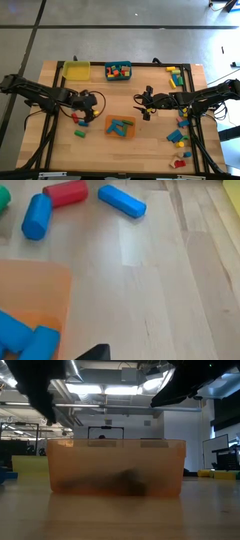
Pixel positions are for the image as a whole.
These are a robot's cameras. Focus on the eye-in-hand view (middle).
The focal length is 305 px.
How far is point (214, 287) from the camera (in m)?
0.396
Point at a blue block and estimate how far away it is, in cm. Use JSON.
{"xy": [122, 202], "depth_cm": 45.3}
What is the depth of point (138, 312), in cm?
35.0
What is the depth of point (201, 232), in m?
0.466
